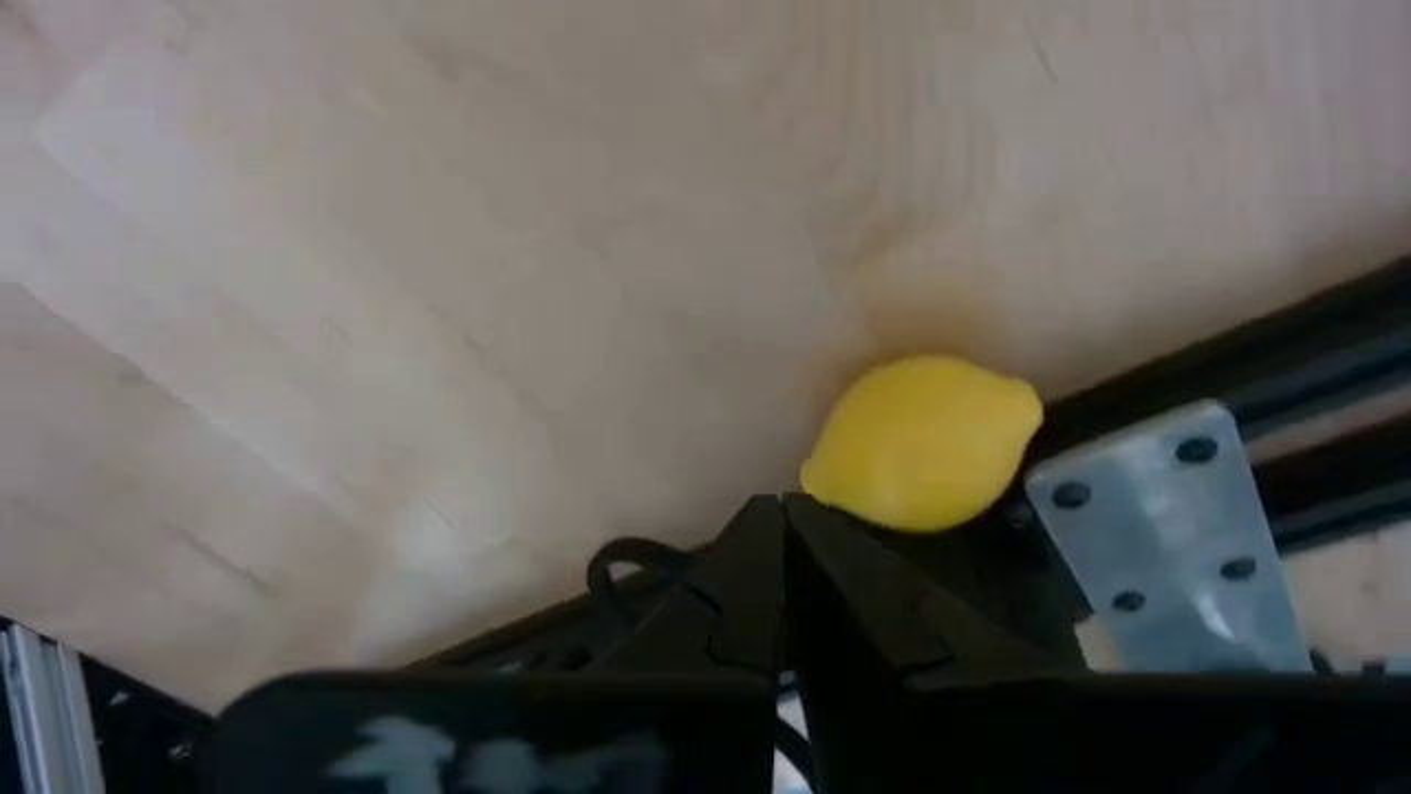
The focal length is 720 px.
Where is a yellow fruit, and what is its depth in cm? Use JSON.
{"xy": [933, 422], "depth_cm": 17.9}
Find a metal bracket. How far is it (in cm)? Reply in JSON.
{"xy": [1143, 497], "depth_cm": 18.6}
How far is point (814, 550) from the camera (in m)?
0.084
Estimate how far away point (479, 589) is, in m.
0.272
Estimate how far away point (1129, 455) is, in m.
0.178
